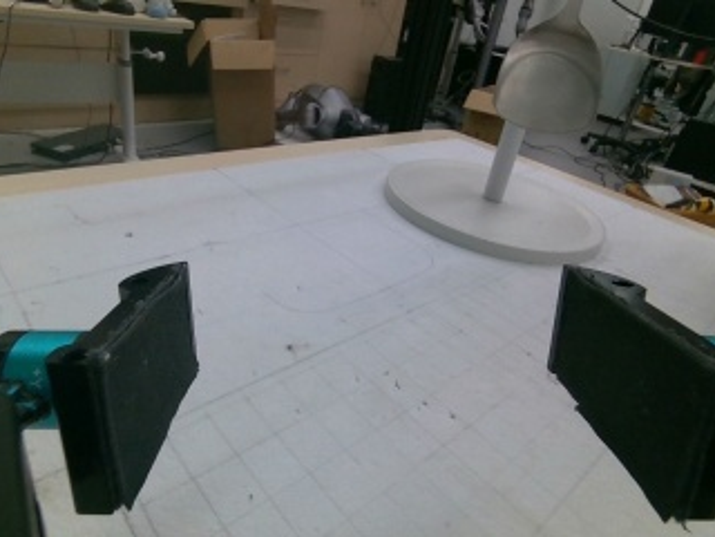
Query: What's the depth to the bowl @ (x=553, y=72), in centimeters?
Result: It's about 39.8 centimeters away.
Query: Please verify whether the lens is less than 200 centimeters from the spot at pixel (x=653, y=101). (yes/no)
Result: no
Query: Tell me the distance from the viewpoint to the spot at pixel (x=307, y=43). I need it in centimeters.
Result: Roughly 296.6 centimeters from the viewpoint.
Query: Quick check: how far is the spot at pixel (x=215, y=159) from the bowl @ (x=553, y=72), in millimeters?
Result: That's roughly 325 millimeters.
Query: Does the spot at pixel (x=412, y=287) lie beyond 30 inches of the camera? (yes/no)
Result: no
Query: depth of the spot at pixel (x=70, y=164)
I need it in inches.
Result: I'd estimate 75.4 inches.
